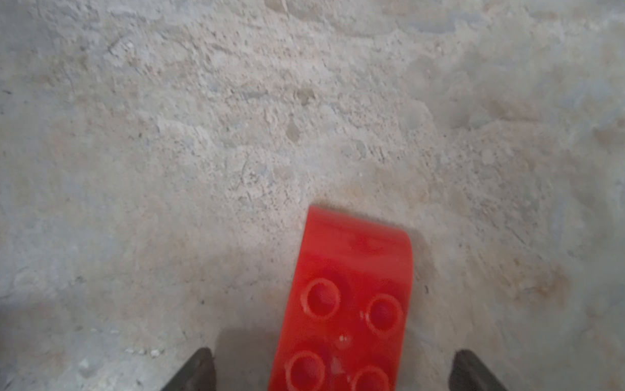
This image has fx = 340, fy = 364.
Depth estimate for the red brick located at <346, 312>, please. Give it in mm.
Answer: Its depth is about 95 mm.
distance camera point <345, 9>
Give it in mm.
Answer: About 124 mm from the camera.
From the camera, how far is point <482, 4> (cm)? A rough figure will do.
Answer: Somewhere near 13 cm.
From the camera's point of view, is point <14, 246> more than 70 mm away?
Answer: yes
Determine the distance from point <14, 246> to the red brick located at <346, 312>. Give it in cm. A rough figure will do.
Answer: Estimated: 10 cm.
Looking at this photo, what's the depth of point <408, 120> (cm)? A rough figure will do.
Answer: Roughly 12 cm.
